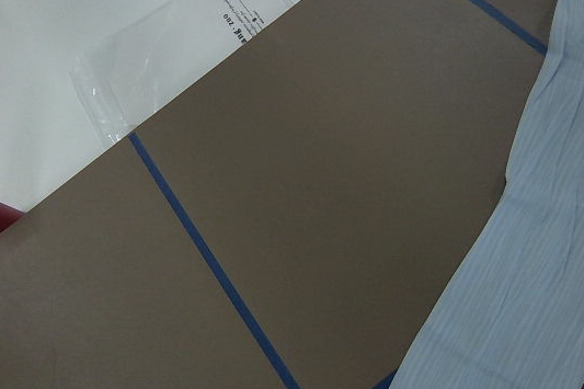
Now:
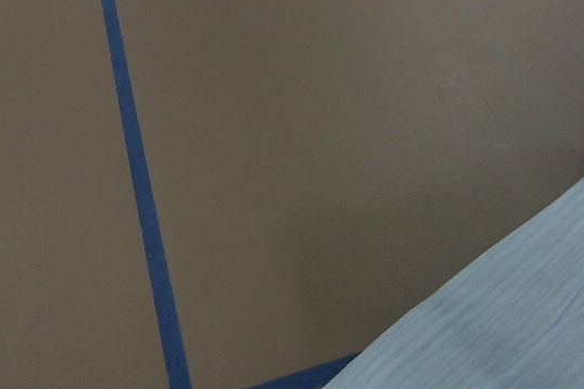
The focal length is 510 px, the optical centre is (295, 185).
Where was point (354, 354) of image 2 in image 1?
[395, 371]
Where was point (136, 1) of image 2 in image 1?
[182, 184]
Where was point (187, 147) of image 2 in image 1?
[258, 278]
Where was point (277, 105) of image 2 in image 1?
[298, 228]
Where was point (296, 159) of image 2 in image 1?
[322, 262]
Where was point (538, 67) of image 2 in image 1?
[450, 130]
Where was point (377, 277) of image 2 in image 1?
[393, 321]
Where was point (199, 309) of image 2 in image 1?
[306, 375]
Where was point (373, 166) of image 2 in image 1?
[368, 249]
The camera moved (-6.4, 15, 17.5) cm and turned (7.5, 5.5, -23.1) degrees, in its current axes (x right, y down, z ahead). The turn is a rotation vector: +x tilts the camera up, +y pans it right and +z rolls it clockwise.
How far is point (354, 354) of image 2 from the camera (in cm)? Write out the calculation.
Same point in image 1: (395, 371)
Lens distortion: small
Corrected for the turn = (395, 371) rotated by (-7.5, -5.5, 23.1) degrees = (252, 464)
Disparity in y = 464 − 354 = 110 px
Pixels from centre = 464 − 185 = 279 px
Depth = (focal length × move down − pixels from centre × move ahead) ÷ disparity = (510 × 15 − 279 × 17.5) ÷ 110 = (7650 − 4882.5) ÷ 110 = 2767.5 ÷ 110 = 25.2 cm
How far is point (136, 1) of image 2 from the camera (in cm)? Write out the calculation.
Same point in image 1: (182, 184)
Lens distortion: small
Corrected for the turn = (182, 184) rotated by (-7.5, -5.5, 23.1) degrees = (127, 194)
Disparity in y = 194 − 1 = 193 px
Pixels from centre = 194 − 185 = 9 px
Depth = (focal length × move down − pixels from centre × move ahead) ÷ disparity = (510 × 15 − 9 × 17.5) ÷ 193 = (7650 − 157.5) ÷ 193 = 7492.5 ÷ 193 = 38.8 cm
